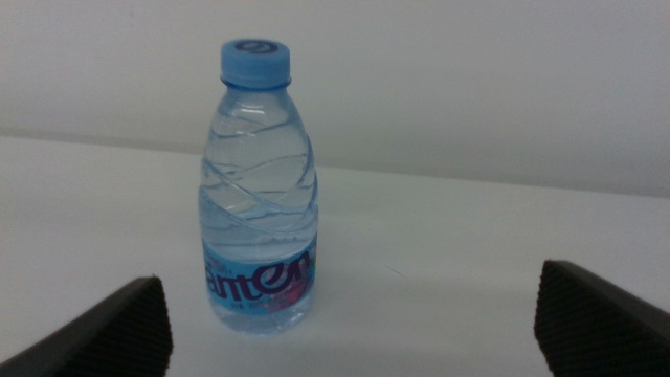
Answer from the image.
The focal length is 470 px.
Can I get the width of the bottle?
5.8 centimeters
